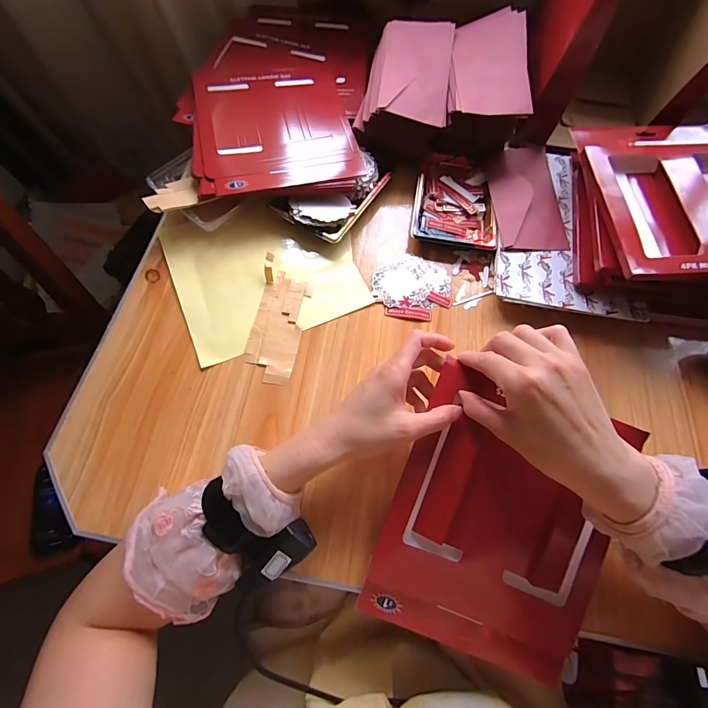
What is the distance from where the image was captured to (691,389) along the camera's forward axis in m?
0.411

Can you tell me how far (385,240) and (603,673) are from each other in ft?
2.604

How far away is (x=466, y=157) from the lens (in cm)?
51.2

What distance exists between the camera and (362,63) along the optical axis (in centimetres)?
56.4

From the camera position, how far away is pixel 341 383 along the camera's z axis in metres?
0.399

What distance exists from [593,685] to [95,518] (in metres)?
0.803

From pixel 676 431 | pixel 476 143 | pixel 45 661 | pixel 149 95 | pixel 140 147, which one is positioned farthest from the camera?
pixel 140 147

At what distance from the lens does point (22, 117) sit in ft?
2.823

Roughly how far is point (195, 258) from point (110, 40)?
1.769ft

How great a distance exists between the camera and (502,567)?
312mm

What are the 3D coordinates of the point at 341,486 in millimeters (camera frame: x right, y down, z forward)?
(-13, 137, 356)

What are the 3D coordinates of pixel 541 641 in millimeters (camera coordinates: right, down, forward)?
(166, 255, 305)

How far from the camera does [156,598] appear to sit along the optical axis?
0.260 meters

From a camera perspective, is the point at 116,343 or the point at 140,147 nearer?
the point at 116,343

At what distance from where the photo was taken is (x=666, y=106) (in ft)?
1.543

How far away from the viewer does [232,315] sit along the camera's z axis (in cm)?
42.7

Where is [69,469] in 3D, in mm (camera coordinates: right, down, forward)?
(-290, 118, 352)

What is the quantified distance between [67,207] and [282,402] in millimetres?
942

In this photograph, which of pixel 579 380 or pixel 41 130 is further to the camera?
pixel 41 130

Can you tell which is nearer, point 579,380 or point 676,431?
point 579,380

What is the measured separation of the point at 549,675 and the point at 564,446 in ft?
0.753

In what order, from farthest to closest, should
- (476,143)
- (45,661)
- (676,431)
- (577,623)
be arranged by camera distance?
(476,143) > (676,431) > (577,623) > (45,661)

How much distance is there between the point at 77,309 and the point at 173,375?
38.8 centimetres
